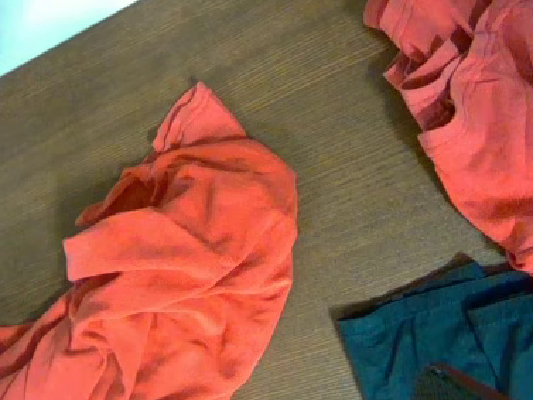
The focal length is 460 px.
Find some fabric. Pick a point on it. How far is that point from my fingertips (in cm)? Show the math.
Where the fingertips would meet: pixel (198, 384), depth ≈ 9.5 cm
Fabric: pixel (116, 375), depth ≈ 36.7 cm
Ahead = object depth − fingertip depth = 36.7 − 9.5 = 27.2 cm
Right of the fingertips ≈ -6.6 cm
Down from the fingertips ≈ 9.2 cm
Total distance = √(ahead² + right² + down²) = √(27.2² + (-6.6)² + 9.2²) = 29.5 cm
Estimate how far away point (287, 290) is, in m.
0.37
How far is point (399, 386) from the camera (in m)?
0.35
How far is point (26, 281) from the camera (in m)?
0.45
